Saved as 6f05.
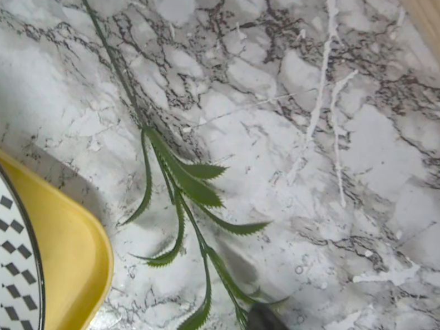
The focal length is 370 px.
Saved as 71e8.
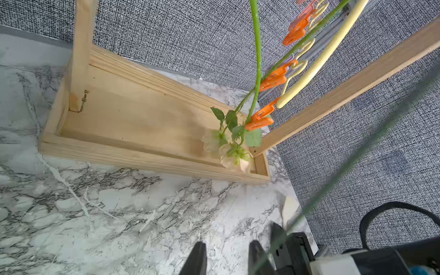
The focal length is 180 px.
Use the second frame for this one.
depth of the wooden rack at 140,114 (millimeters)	452
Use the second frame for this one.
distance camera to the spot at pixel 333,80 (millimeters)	713
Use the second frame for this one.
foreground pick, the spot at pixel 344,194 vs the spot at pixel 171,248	spot at pixel 171,248
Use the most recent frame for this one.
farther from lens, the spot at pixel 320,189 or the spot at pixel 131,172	spot at pixel 320,189
